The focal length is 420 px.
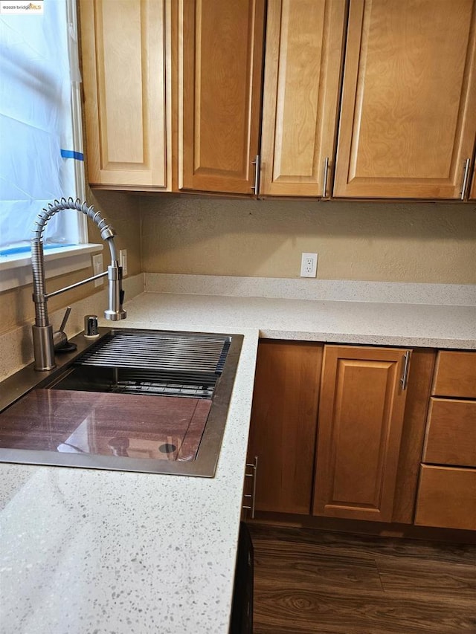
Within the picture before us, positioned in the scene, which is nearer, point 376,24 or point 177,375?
point 177,375

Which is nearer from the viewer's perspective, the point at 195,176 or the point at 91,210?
the point at 91,210

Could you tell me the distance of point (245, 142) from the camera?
1597 mm

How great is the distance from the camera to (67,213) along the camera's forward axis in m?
1.42

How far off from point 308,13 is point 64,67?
2.85ft

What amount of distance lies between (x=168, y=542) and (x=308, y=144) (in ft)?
4.82

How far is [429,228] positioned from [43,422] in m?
1.81

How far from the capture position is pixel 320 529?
1755mm

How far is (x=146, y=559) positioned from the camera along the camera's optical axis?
511 millimetres

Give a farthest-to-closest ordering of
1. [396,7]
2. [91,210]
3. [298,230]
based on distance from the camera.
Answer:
[298,230]
[396,7]
[91,210]

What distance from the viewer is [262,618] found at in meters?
1.36

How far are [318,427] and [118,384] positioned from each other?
2.59 ft

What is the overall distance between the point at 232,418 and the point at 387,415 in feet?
3.01

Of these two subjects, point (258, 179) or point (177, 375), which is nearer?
point (177, 375)

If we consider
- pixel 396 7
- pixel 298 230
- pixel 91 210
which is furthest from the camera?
pixel 298 230

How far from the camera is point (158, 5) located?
1.35 m

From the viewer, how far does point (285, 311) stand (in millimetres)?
1779

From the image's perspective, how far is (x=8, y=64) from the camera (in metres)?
1.08

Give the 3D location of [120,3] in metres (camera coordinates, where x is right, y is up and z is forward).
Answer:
(-0.38, 1.03, 1.37)

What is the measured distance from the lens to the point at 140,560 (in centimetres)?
51

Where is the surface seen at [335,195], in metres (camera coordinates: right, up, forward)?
(0.38, 0.48, 1.64)

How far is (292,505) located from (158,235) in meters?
1.38

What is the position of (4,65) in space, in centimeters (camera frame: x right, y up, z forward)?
(-60, 65, 107)
